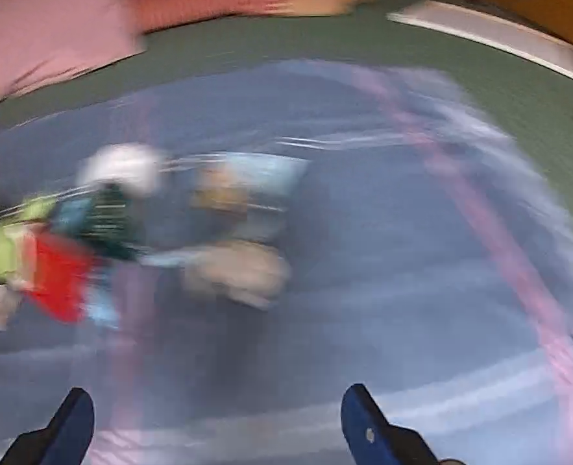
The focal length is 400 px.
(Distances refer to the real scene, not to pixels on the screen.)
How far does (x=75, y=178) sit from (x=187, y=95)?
22.7 cm

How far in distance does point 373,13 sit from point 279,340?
1003 mm

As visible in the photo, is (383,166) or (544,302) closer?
(544,302)

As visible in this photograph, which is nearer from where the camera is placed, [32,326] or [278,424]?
[278,424]

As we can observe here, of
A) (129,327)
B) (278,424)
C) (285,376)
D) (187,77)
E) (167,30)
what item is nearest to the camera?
(278,424)

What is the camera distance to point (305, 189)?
1.273 feet

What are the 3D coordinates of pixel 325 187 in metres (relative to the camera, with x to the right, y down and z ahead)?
(0.038, -0.044, 0.388)

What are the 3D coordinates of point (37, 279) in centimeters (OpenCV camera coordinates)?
(-20.2, 3.3, 27.8)

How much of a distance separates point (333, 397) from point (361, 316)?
2.57 inches

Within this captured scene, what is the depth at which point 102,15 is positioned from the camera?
2.609 feet

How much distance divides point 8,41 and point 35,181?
594 mm

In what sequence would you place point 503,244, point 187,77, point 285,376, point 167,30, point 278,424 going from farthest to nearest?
point 167,30 > point 187,77 > point 503,244 > point 285,376 > point 278,424

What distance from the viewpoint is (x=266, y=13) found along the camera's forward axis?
94.2 centimetres

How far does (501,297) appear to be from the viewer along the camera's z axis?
0.944 feet

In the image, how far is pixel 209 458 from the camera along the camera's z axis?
205mm

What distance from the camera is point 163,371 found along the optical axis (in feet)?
0.808

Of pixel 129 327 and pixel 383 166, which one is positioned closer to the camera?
pixel 129 327

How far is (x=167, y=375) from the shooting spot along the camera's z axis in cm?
24.3

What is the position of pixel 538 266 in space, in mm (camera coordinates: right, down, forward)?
(230, 21, 308)

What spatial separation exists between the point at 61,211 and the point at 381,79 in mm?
483

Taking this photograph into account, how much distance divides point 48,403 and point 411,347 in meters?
0.260

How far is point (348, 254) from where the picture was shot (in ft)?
1.063

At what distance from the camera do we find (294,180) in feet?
1.307
